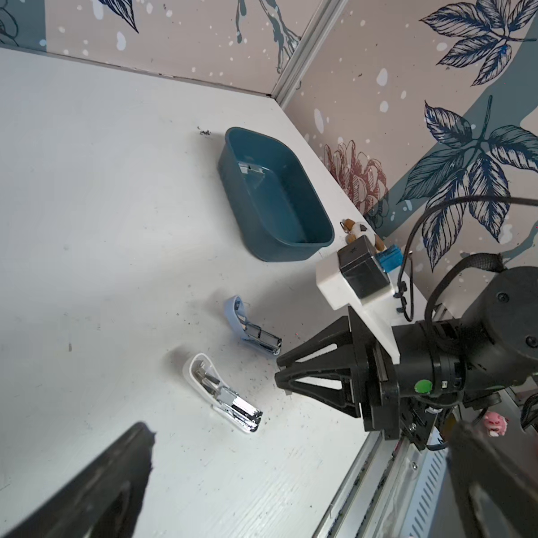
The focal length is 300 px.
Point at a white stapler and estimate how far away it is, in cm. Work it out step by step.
Pixel: (219, 396)
Opposite edges: (188, 359), (256, 430)
Span in pixels = sqrt((256 - 188)^2 + (430 - 359)^2) = 98 px
True span ≈ 10.8 cm
Distance from the camera = focal length * true span / span in pixels = 300 * 10.8 / 98 = 33.1 cm
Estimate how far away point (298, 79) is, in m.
0.867
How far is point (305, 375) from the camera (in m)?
0.267
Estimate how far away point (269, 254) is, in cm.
47.5
